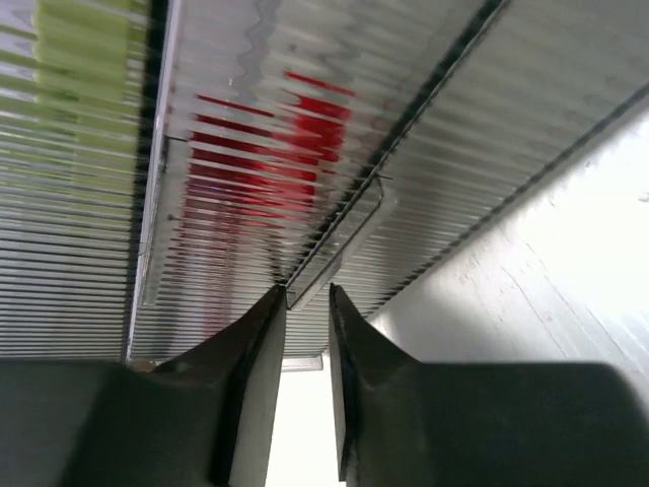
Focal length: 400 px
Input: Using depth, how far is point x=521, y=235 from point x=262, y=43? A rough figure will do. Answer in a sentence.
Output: Point x=521, y=235 and point x=262, y=43 sit about 10 cm from each other.
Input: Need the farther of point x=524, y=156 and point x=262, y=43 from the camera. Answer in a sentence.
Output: Of point x=524, y=156 and point x=262, y=43, the one sitting further away is point x=524, y=156.
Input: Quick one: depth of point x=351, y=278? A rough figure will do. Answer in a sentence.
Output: From the lens, point x=351, y=278 is about 15 cm away.
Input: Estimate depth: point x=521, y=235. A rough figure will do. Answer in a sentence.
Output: The distance between the lens and point x=521, y=235 is 12 cm.
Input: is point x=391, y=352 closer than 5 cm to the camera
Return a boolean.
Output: false
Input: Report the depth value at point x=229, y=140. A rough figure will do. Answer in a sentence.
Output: The distance from the camera to point x=229, y=140 is 9 cm.
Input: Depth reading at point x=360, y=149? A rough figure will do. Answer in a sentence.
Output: Measured from the camera, point x=360, y=149 is 10 cm away.
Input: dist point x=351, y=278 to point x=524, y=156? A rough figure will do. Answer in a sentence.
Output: The straight-line distance between point x=351, y=278 and point x=524, y=156 is 7 cm.
